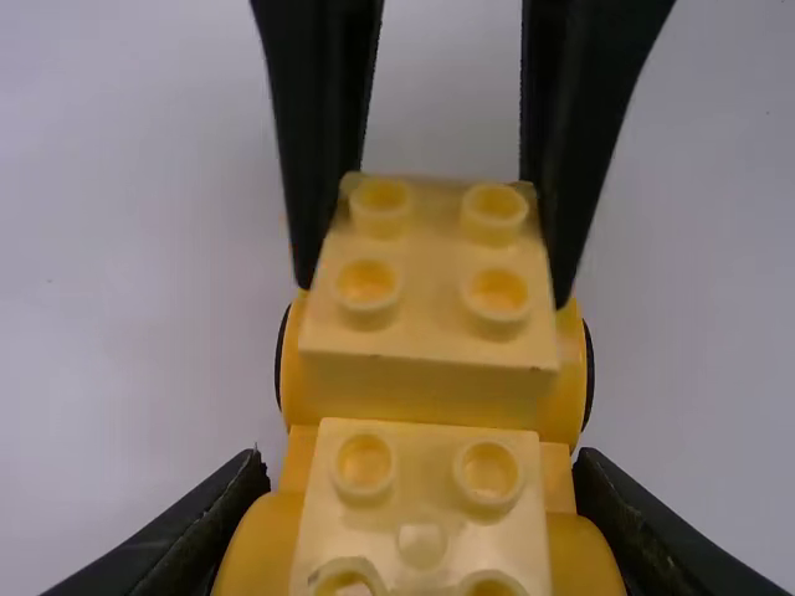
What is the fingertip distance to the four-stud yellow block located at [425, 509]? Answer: 31 millimetres
